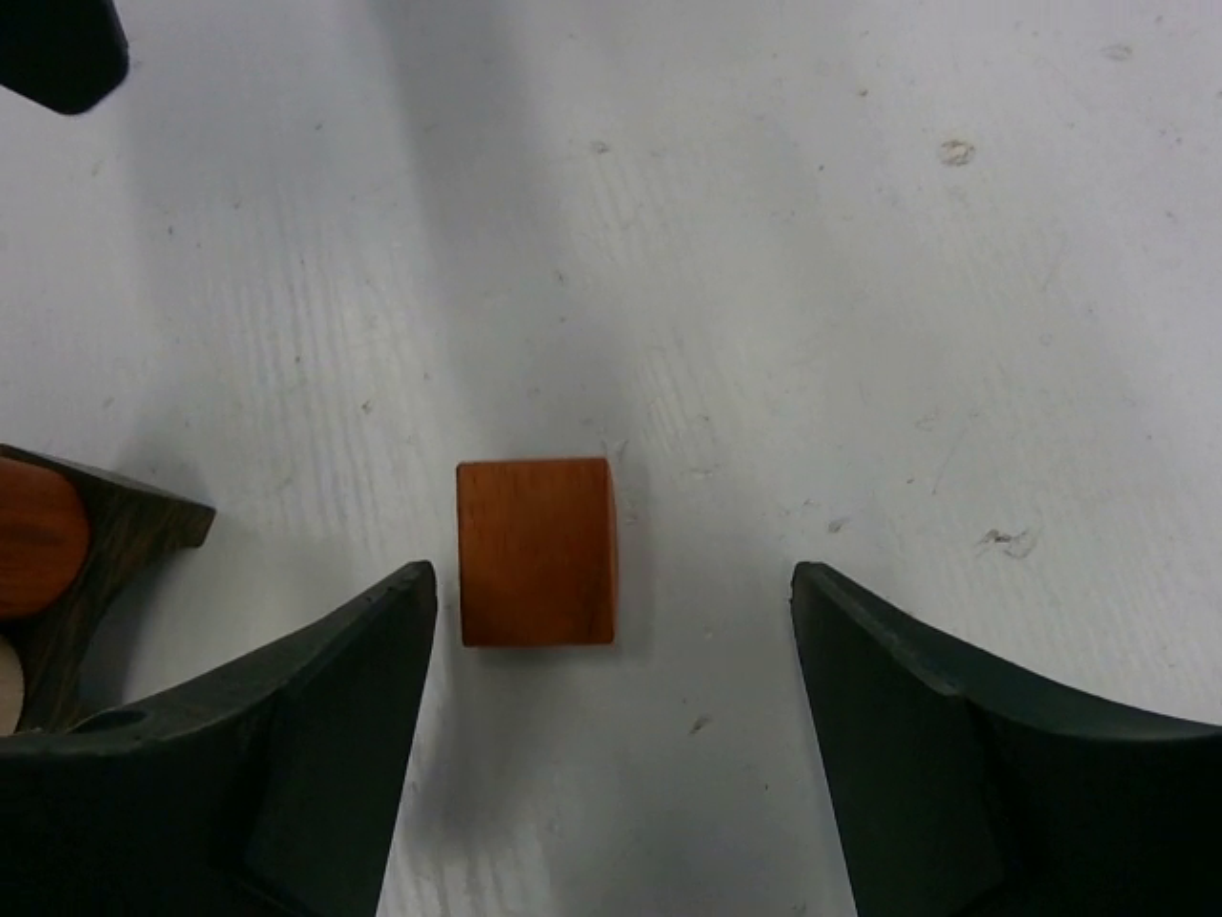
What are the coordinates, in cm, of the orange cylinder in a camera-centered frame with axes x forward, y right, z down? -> (12.8, -10.0, 0.9)
